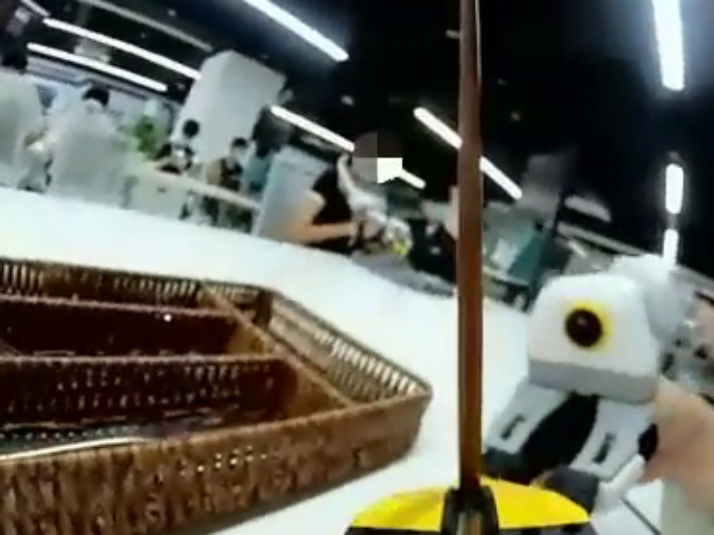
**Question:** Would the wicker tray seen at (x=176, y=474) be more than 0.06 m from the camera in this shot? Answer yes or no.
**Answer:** yes

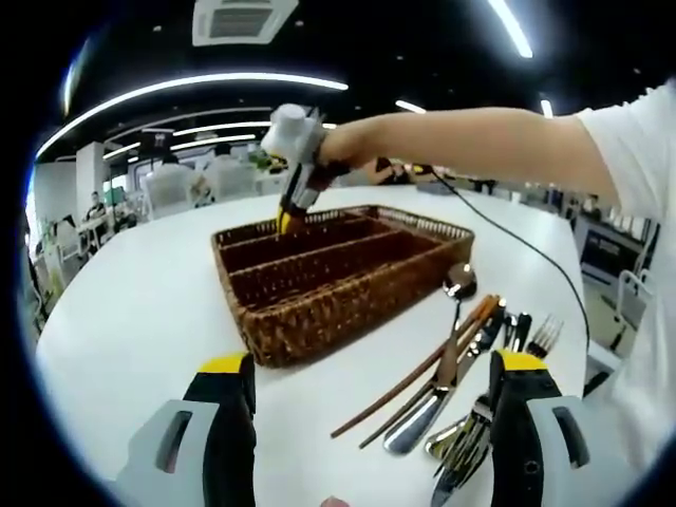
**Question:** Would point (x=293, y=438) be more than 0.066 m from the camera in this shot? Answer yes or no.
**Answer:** yes

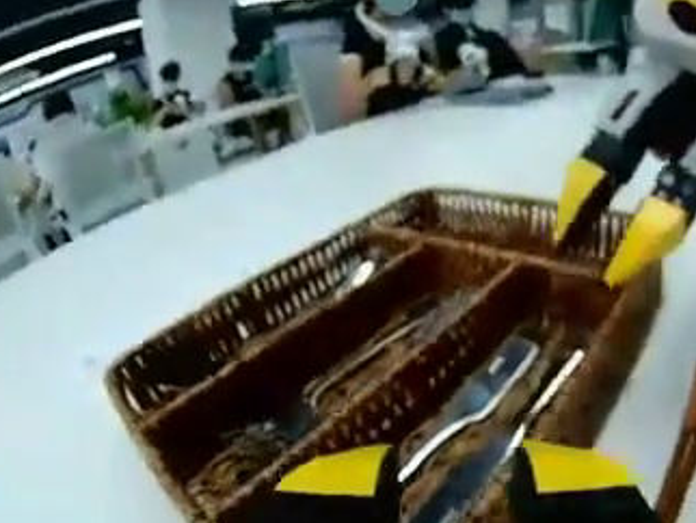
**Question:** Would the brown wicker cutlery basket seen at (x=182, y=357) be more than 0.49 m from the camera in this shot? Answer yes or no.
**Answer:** no

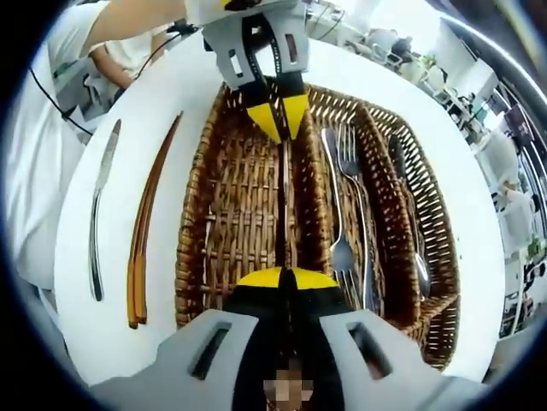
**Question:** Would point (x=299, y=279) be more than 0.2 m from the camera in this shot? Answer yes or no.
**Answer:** no

